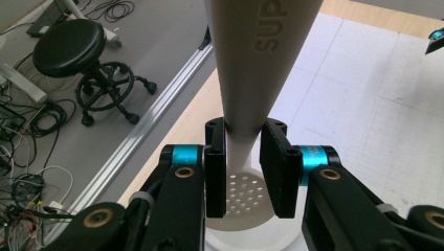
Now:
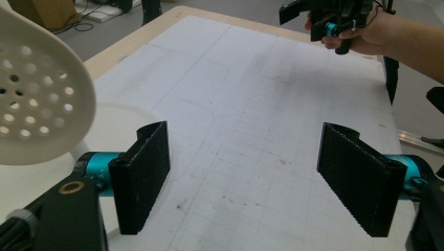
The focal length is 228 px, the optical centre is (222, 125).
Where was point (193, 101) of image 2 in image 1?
[317, 131]
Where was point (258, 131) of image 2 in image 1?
[380, 166]
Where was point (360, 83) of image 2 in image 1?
out of view
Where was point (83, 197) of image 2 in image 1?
on the gripper
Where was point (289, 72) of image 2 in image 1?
[412, 91]
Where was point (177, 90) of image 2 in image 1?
[301, 117]
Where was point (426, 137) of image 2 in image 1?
out of view
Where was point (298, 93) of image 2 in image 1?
[423, 120]
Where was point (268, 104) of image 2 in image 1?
[389, 134]
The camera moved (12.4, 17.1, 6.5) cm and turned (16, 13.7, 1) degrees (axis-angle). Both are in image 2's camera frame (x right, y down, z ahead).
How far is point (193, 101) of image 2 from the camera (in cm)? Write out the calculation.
Same point in image 1: (317, 131)
Lens distortion: small
Corrected for the turn = (317, 131) rotated by (-16, -13.7, -1) degrees = (261, 193)
Shift in y = 193 − 101 = 92 px
Pixels from centre = 193 − 125 = 68 px
Depth = (focal length × move down − pixels from centre × move ahead) ÷ shift = (228 × 17.1 − 68 × 6.5) ÷ 92 = (3898.8 − 442) ÷ 92 = 3456.8 ÷ 92 = 37.6 cm
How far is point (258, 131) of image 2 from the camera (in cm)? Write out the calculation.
Same point in image 1: (380, 166)
Lens distortion: small
Corrected for the turn = (380, 166) rotated by (-16, -13.7, -1) degrees = (320, 225)
Shift in y = 225 − 131 = 94 px
Pixels from centre = 225 − 125 = 100 px
Depth = (focal length × move down − pixels from centre × move ahead) ÷ shift = (228 × 17.1 − 100 × 6.5) ÷ 94 = (3898.8 − 650) ÷ 94 = 3248.8 ÷ 94 = 34.6 cm
